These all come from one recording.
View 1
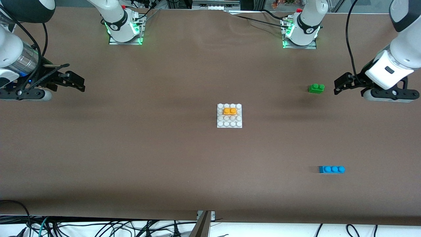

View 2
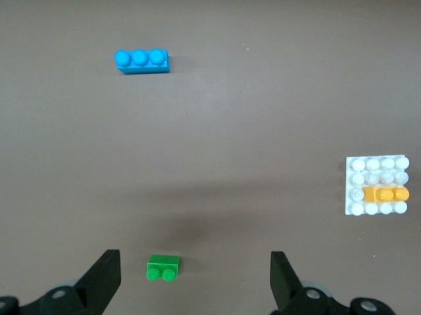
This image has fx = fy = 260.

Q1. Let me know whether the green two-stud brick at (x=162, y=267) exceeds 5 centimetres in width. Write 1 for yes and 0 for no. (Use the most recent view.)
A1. 1

